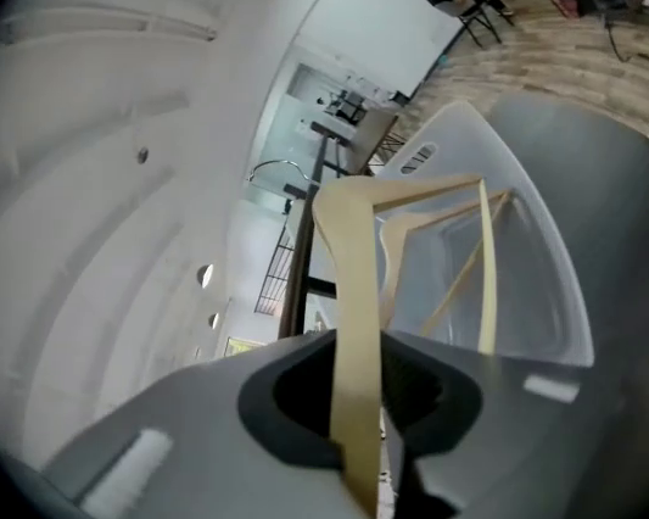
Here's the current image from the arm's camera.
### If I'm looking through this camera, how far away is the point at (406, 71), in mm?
1963 mm

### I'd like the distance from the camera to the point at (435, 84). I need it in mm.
1732 mm

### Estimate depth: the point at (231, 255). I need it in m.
5.532 m

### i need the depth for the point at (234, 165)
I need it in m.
3.488 m

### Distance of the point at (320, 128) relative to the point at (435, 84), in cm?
204.7 cm

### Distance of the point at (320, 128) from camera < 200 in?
yes

